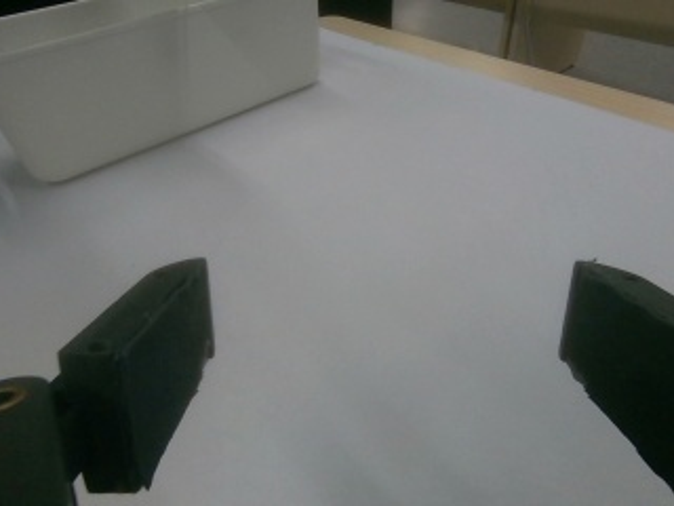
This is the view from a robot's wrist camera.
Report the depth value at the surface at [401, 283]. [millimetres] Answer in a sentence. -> The distance between the lens and the surface at [401, 283] is 246mm.
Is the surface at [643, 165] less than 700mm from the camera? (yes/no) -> yes
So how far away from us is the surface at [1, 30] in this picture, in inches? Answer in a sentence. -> In this image, the depth of the surface at [1, 30] is roughly 14.2in.
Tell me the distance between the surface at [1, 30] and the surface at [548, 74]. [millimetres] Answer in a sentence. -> A string stretched from the surface at [1, 30] to the surface at [548, 74] would measure 501mm.
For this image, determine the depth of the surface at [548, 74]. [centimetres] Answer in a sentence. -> The surface at [548, 74] appears at a camera distance of 47.8cm.
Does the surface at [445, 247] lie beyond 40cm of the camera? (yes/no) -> no
